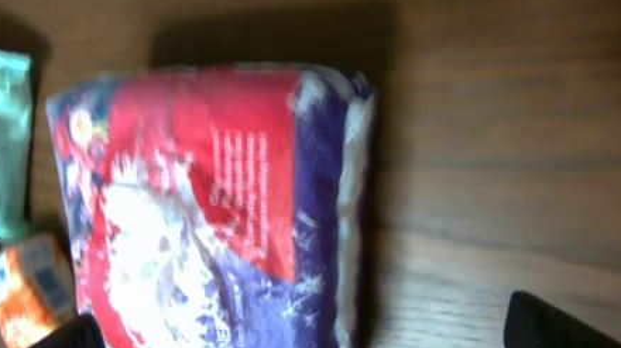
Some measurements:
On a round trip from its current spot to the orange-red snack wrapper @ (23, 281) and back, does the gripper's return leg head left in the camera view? No.
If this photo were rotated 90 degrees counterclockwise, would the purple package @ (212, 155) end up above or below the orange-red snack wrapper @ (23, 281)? Above.
